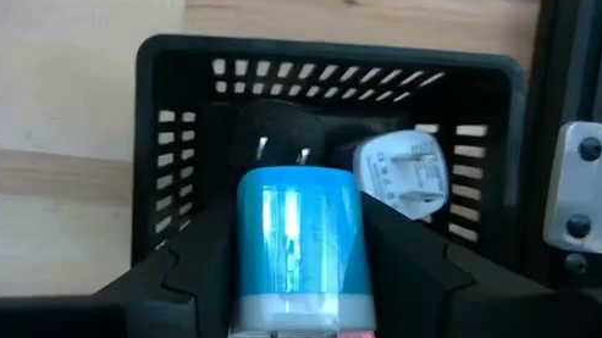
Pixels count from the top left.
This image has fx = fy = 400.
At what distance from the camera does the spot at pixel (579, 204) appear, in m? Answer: around 0.164 m
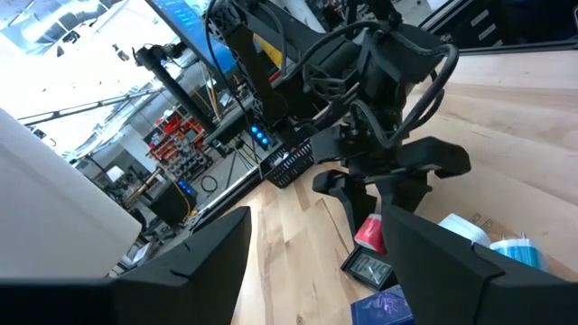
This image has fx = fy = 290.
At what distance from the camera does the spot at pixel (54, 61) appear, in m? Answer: around 3.367 m
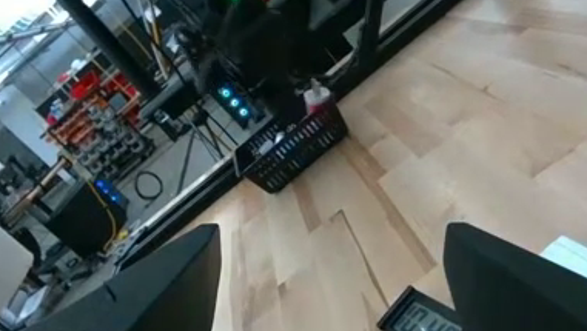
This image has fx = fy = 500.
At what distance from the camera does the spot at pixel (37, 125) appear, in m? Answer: around 3.895 m
